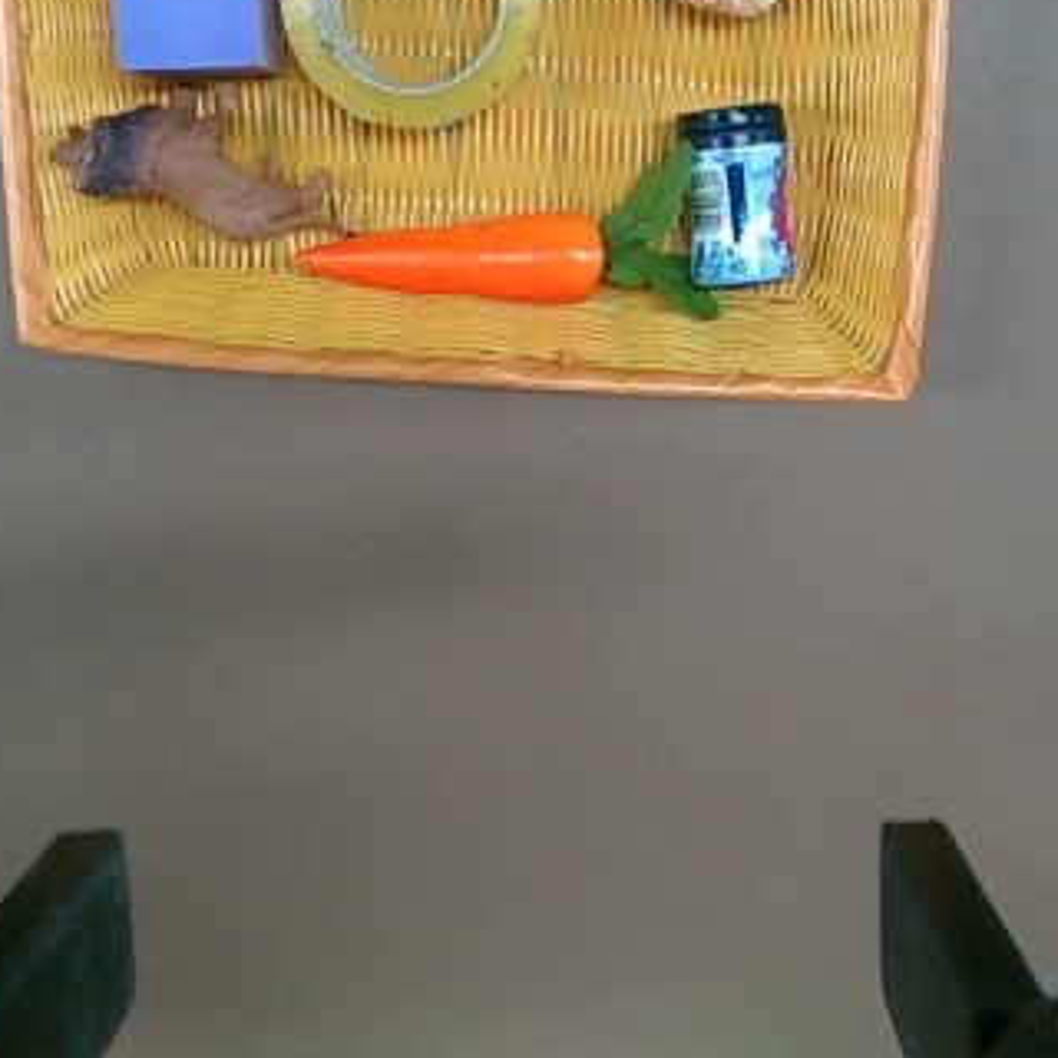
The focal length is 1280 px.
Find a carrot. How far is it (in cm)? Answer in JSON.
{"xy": [530, 256], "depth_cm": 57.7}
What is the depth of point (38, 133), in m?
0.543
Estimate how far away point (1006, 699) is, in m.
0.646
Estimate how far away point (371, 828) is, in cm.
65.2
